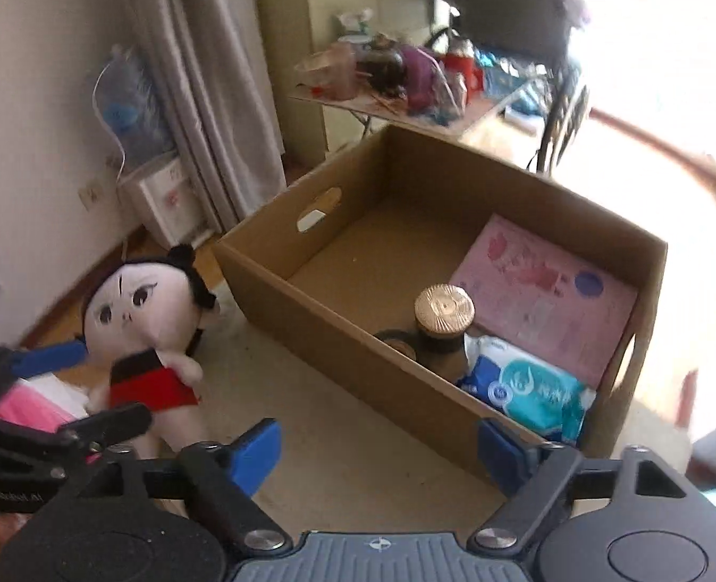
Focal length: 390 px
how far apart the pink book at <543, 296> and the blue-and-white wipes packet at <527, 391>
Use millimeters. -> 135
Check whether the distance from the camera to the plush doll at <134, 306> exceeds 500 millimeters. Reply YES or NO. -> NO
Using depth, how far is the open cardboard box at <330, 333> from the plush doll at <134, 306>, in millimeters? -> 185
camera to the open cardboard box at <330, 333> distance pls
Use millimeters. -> 284
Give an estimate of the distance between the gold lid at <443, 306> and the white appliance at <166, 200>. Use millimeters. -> 1094
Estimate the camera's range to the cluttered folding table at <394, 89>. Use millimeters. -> 905
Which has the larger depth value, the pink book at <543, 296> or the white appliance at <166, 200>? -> white appliance
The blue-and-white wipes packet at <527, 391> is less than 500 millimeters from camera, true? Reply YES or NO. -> YES
